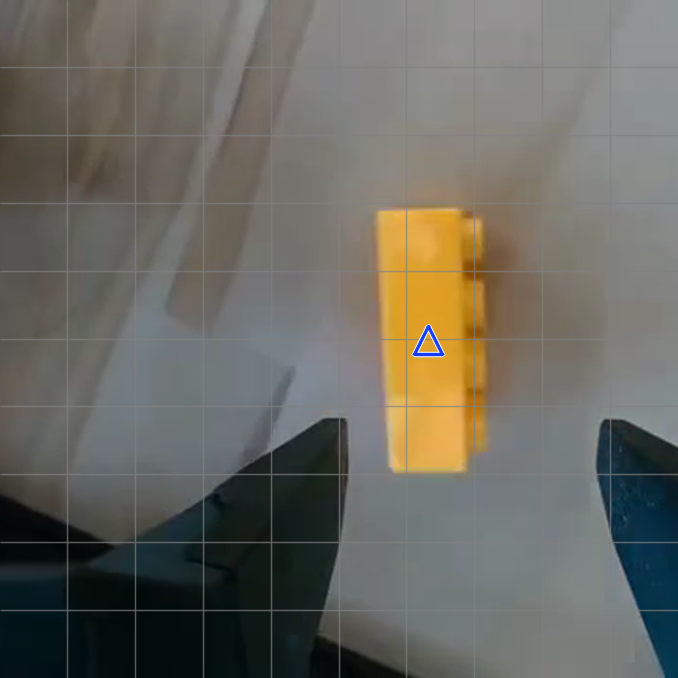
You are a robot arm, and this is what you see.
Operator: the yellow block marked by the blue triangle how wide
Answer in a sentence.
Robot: The physical width of the yellow block marked by the blue triangle comes out to 2.7 centimeters.
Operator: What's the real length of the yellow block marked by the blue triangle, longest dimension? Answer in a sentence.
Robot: Measured along its longest side, the yellow block marked by the blue triangle is about 6.7 centimeters.
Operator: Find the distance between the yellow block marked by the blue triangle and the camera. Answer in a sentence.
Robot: Looking through the camera, the yellow block marked by the blue triangle is about 14.9 centimeters away.
